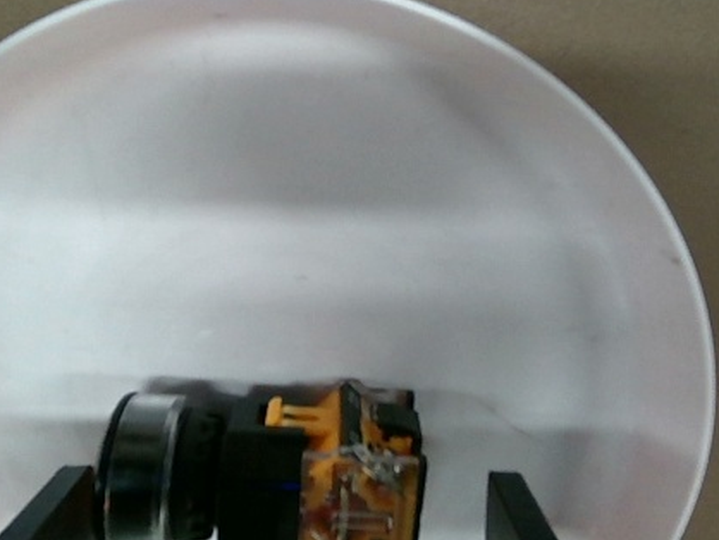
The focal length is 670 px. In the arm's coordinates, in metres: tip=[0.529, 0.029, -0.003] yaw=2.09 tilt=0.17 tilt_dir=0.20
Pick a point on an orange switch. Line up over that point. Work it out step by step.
Orange switch: pixel (270, 484)
Going straight down, the gripper lands at: (297, 487)
Offset right in the image: about -0.002 m
Offset up in the image: about 0.018 m
Image right, in the arm's axes = (cos(yaw), sin(yaw)) = (cos(2.09), sin(2.09)) = (-0.496, 0.868)
Image up, in the arm's axes = (-sin(yaw), cos(yaw)) = (-0.868, -0.496)
Move = offset right * image right + offset up * image up = -0.002 * (-0.496, 0.868) + 0.018 * (-0.868, -0.496) = (-0.015, -0.011) m
Target = tip + move = (0.529, 0.029) + (-0.015, -0.011) = (0.514, 0.018) m
Distance to move = sqrt((-0.015)^2 + (-0.011)^2) = 0.019 m
Already lined up (within 0.02 m)? 0.019 < 0.02, so yes
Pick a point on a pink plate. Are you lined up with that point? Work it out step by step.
Pink plate: pixel (270, 159)
Going straight down, the gripper lands at: (297, 487)
Offset right in the image: about -0.003 m
Offset up in the image: about 0.081 m
Image right, in the arm's axes = (cos(yaw), sin(yaw)) = (cos(2.09), sin(2.09)) = (-0.496, 0.868)
Image up, in the arm's axes = (-sin(yaw), cos(yaw)) = (-0.868, -0.496)
Move = offset right * image right + offset up * image up = -0.003 * (-0.496, 0.868) + 0.081 * (-0.868, -0.496) = (-0.069, -0.043) m
Target = tip + move = (0.529, 0.029) + (-0.069, -0.043) = (0.460, -0.014) m
Distance to move = sqrt((-0.069)^2 + (-0.043)^2) = 0.081 m
Lined up (within 0.02 m)? 0.081 >= 0.02, so no
